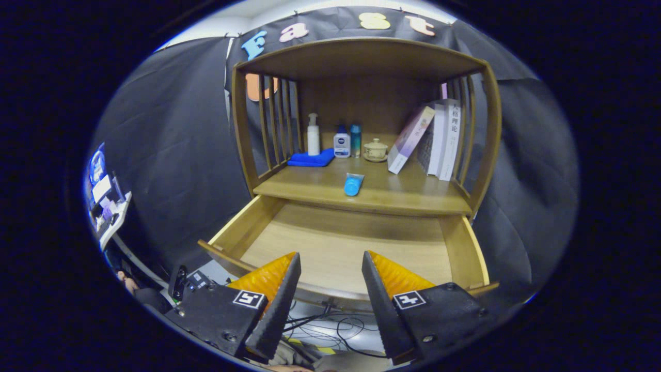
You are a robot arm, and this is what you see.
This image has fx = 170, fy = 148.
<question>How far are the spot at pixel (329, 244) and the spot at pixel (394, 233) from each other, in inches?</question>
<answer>6.7 in.</answer>
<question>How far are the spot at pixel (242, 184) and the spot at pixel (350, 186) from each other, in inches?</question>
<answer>41.6 in.</answer>
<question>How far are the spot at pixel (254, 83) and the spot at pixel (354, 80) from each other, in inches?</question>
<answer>27.7 in.</answer>
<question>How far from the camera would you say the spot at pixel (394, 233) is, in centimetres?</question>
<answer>39.8 cm.</answer>
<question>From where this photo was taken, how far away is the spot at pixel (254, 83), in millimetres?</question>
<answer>738 mm.</answer>
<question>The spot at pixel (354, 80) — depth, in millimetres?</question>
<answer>475 mm.</answer>
